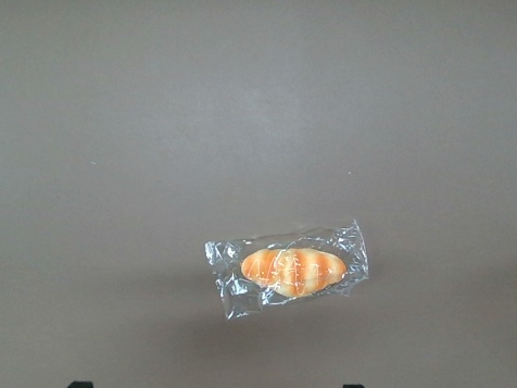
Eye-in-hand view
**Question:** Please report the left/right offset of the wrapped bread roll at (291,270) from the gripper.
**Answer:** Right 70 millimetres

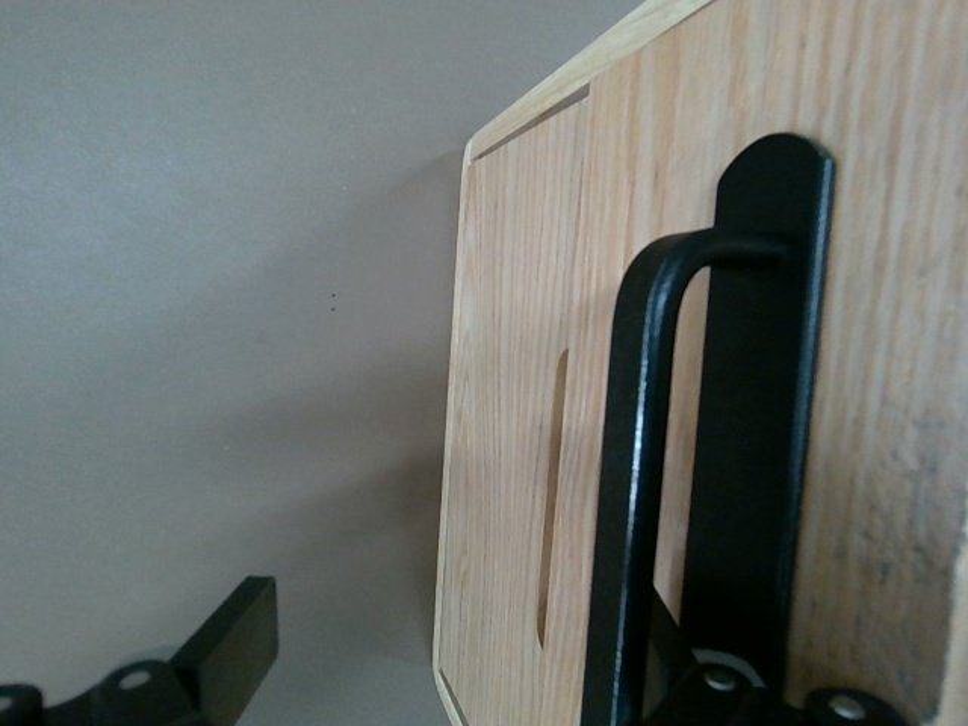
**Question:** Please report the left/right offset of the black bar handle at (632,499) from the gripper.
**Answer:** Right 39 millimetres

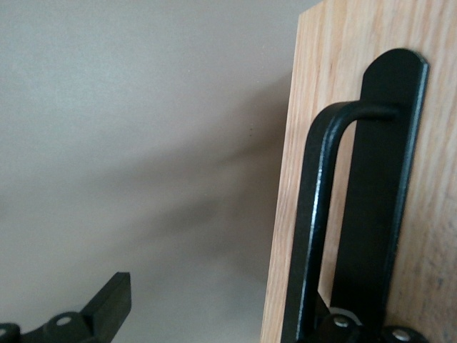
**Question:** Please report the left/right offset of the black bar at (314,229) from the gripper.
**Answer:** Right 42 millimetres

